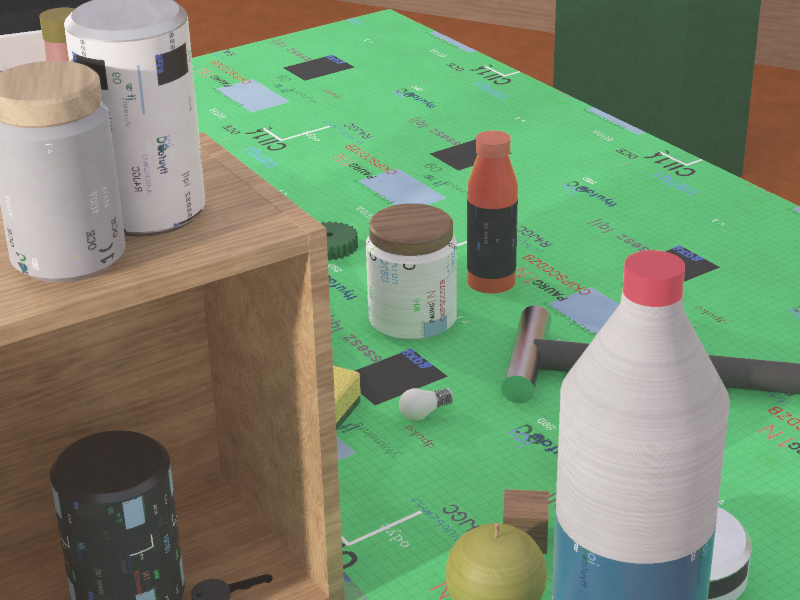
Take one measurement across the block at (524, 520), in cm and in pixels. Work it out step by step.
Physical size ≈ 3.1 cm
Edge pixels: (503, 520), (547, 522)
Size in pixels = √((547 - 503)² + (522 - 520)²) = 44 px
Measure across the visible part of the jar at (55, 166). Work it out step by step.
Physical size ≈ 11.7 cm
Edge pixels: (42, 61), (70, 281)
Size in pixels = √((70 - 42)² + (281 - 61)²) = 222 px
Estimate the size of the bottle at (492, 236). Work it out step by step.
Physical size ≈ 14.8 cm
Edge pixels: (492, 131), (492, 293)
Size in pixels = 293 - 131 = 162 px
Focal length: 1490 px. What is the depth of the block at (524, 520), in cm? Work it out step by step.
Depth = focal length · physical size / size in pixels = 1490 · 3.1 / 44 = 105.0 cm
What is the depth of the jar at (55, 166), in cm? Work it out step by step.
Depth = focal length · physical size / size in pixels = 1490 · 11.7 / 222 = 78.5 cm
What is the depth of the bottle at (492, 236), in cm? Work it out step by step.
Depth = focal length · physical size / size in pixels = 1490 · 14.8 / 162 = 136.1 cm
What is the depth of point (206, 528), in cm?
104.2
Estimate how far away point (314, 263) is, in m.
0.852
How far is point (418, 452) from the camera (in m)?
1.134
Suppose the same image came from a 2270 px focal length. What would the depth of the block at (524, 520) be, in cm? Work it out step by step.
Depth = focal length · physical size / size in pixels = 2270 · 3.1 / 44 = 159.9 cm
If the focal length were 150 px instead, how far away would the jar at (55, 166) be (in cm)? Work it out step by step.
Depth = focal length · physical size / size in pixels = 150 · 11.7 / 222 = 7.9 cm
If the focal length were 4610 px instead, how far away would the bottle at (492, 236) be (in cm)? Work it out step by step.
Depth = focal length · physical size / size in pixels = 4610 · 14.8 / 162 = 421.2 cm
